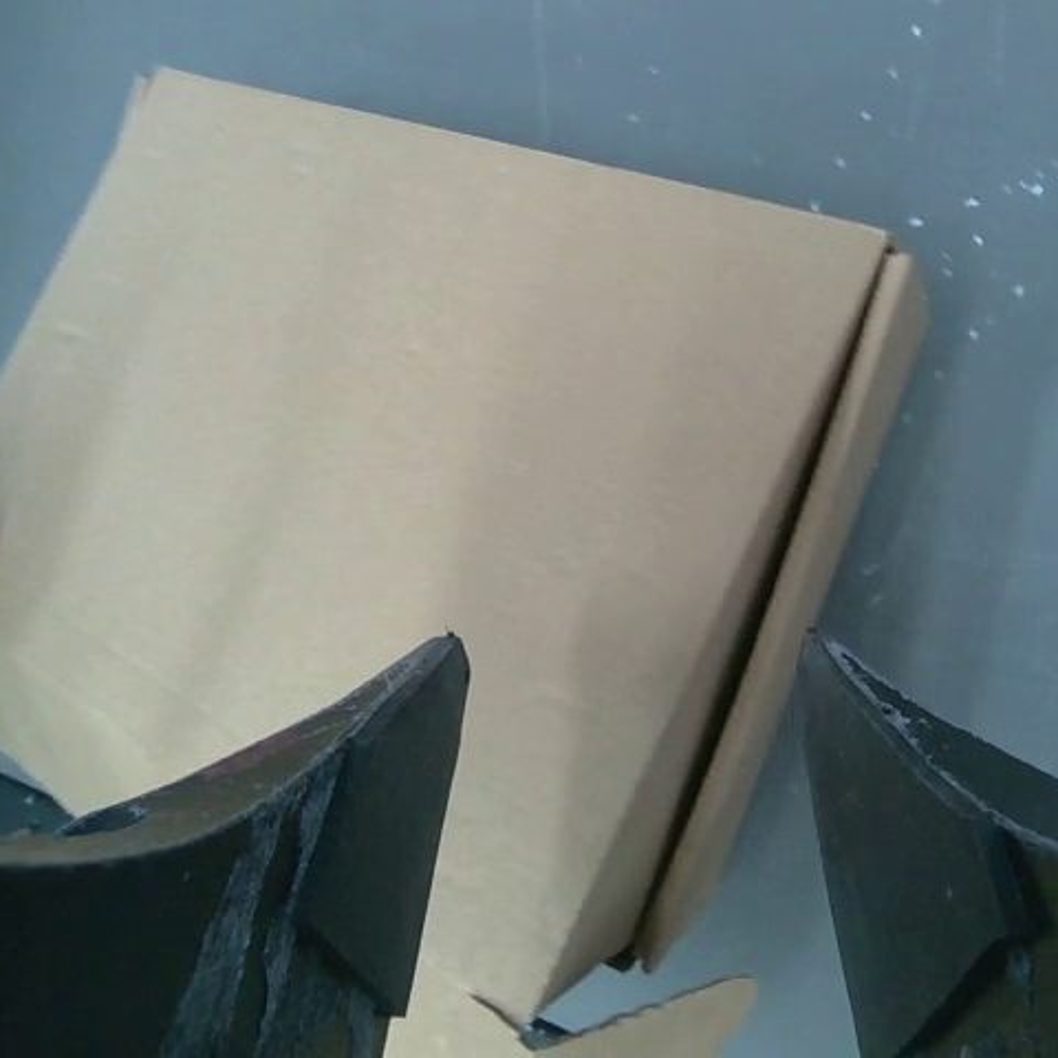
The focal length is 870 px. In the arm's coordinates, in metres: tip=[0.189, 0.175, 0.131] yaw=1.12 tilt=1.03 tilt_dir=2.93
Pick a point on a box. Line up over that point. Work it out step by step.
Box: at (360, 384)
Going straight down, the gripper lands at: (690, 650)
Gap right in the image: about -0.089 m
Gap up in the image: about 0.067 m
Image right, in the arm's axes = (cos(yaw), sin(yaw)) = (cos(1.12), sin(1.12)) = (0.436, 0.900)
Image up, in the arm's axes = (-sin(yaw), cos(yaw)) = (-0.900, 0.436)
Move = gap right * image right + gap up * image up = -0.089 * (0.436, 0.900) + 0.067 * (-0.900, 0.436) = (-0.099, -0.051) m
Goal = tip + move = (0.189, 0.175) + (-0.099, -0.051) = (0.090, 0.124) m
Length of the move = sqrt((-0.099)^2 + (-0.051)^2) = 0.111 m
Lined up to begin with (within 0.02 m)? 0.111 >= 0.02, so no
